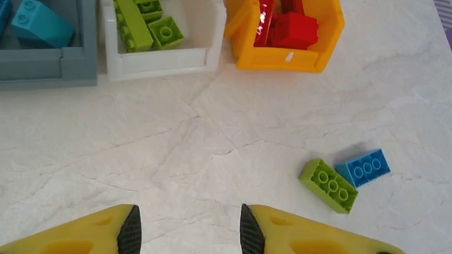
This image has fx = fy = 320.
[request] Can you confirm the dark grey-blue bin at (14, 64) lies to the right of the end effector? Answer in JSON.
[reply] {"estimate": false}
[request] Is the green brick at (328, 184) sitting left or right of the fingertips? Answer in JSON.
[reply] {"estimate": "right"}
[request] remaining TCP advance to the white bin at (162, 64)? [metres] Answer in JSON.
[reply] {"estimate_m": 0.243}
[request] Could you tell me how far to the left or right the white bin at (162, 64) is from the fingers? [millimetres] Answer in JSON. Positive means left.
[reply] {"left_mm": 27}
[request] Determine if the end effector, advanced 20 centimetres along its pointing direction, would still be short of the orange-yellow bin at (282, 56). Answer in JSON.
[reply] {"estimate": true}
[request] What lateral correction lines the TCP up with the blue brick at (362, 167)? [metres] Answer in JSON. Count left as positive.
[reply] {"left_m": -0.214}
